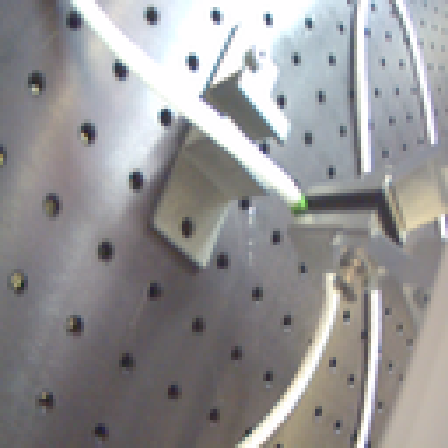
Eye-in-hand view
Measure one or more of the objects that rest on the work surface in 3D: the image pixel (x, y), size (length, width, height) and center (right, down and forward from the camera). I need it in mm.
1. metal bracket: [246, 75], [48, 28, 28], [16, -51, 158] mm
2. metal bracket: [190, 211], [32, 29, 22], [-7, -7, 144] mm

